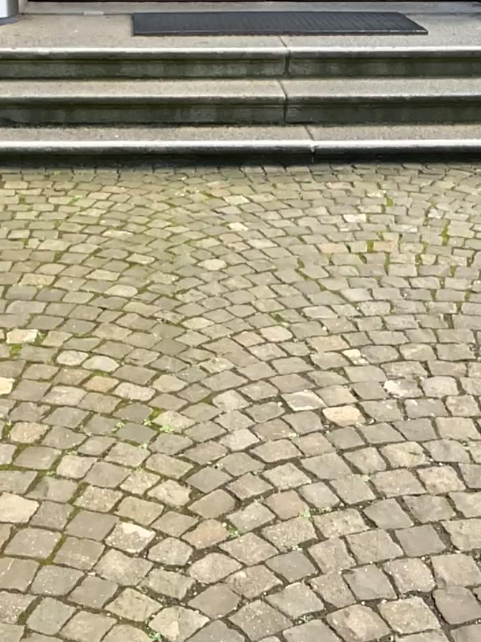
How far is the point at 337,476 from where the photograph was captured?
8.51 ft

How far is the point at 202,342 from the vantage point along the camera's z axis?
3.20 meters

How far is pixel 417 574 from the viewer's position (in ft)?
7.50

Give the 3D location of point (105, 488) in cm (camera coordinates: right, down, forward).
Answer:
(-29, 36, 254)

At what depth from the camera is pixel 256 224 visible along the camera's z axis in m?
4.05

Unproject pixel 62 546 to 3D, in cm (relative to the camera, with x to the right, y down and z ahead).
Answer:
(-35, 44, 234)

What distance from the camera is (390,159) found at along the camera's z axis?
15.4ft

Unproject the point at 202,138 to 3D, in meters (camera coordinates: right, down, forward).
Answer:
(-0.16, -0.76, 4.73)

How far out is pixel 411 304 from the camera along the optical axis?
135 inches

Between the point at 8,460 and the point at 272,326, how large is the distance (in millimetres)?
959

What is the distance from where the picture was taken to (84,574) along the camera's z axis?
2.26m

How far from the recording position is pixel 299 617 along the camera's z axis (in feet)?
7.10

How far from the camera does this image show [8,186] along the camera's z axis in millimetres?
4455
